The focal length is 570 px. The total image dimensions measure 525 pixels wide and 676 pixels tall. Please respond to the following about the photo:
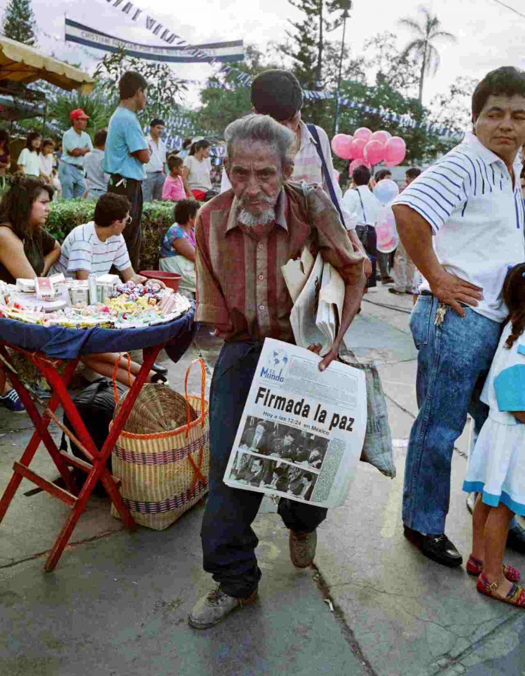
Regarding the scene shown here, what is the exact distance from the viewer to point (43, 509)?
2.74 meters

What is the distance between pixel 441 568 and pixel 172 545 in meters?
1.15

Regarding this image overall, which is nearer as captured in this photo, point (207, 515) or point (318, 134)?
point (207, 515)

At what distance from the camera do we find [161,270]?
5953mm

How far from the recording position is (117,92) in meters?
18.5

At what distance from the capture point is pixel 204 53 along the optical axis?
43.4 feet

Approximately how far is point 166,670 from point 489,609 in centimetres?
121

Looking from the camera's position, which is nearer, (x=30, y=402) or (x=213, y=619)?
(x=213, y=619)

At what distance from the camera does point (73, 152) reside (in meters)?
9.47

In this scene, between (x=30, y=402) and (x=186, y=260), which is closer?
(x=30, y=402)

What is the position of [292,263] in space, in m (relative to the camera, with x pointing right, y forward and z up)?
(0.10, 1.82, 0.23)

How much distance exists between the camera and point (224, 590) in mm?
2062

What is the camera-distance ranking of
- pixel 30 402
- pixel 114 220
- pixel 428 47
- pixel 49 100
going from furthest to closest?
pixel 428 47, pixel 49 100, pixel 114 220, pixel 30 402

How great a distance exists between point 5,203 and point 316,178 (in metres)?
2.02

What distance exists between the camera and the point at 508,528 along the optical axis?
8.01 feet

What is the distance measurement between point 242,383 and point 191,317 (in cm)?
67

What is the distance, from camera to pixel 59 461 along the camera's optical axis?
2719 mm

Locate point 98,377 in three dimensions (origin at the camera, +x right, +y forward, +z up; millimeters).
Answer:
(-1288, 4504, -309)

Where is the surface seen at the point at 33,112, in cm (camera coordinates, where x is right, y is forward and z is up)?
(-551, 1380, 542)

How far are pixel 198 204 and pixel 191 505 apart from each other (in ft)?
12.1

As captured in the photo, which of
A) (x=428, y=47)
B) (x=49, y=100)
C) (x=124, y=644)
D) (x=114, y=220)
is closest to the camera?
(x=124, y=644)

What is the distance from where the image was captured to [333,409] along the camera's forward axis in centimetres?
185

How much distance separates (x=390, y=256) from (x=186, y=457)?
8.79m
